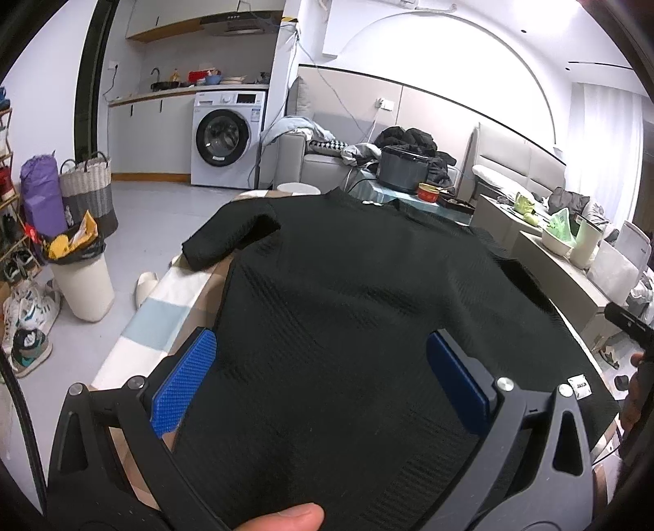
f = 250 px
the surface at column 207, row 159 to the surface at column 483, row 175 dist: 293.6 centimeters
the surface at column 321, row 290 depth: 30.1 centimeters
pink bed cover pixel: Not in view
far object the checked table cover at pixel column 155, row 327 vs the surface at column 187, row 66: The surface at column 187, row 66
